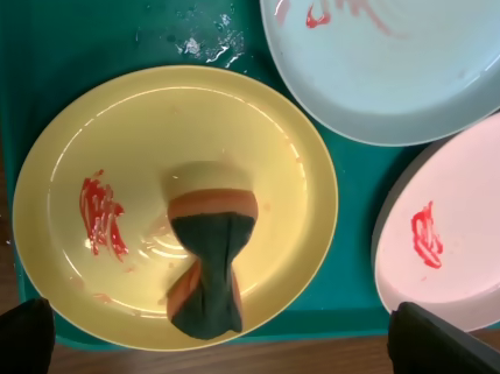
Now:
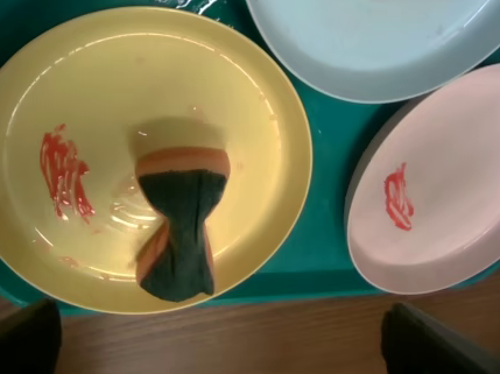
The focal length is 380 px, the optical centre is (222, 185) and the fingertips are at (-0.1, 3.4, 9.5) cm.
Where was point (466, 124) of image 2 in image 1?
[494, 163]
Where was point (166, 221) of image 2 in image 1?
[197, 261]
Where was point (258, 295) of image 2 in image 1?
[286, 333]
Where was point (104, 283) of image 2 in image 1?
[135, 320]
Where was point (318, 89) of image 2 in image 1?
[341, 133]
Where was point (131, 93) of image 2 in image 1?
[164, 141]
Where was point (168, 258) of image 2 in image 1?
[199, 295]
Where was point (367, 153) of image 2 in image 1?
[392, 193]
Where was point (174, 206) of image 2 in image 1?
[205, 247]
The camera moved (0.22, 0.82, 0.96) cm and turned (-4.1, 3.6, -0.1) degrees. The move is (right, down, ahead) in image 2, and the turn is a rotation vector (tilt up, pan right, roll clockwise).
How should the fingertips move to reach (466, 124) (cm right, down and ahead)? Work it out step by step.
In image 1: (494, 163)
Lens distortion: small, but the parallax is too slight for a reliable depth
Depth by eye ≈ 26.5 cm
Right of the camera ≈ 17.2 cm
Down from the camera ≈ -4.3 cm
From the fingertips = (right, down, depth) − fingertips = (17.2, -4.3, 26.5) − (-0.1, 3.4, 9.5) = (17.3, -7.7, 17.0) cm
Between the fingers? no
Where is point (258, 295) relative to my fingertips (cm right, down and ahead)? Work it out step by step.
In image 1: (286, 333)
Lens distortion: small
With the camera's turn undone = (286, 333) rotated by (4.1, -3.6, 0.1) degrees = (260, 301)
Shift in y = 301 − 295 = 6 px, too small to triangulate
Depth by eye ≈ 28.4 cm
Right of the camera = (x − centre x) × depth ÷ focal length = (258 − 222) × 28.4 ÷ 380 = 2.7 cm
Down from the camera = (y − centre y) × depth ÷ focal length = (295 − 185) × 28.4 ÷ 380 = 8.2 cm
From the fingertips = (right, down, depth) − fingertips = (2.7, 8.2, 28.4) − (-0.1, 3.4, 9.5) = (2.8, 4.8, 18.9) cm
Between the fingers? no
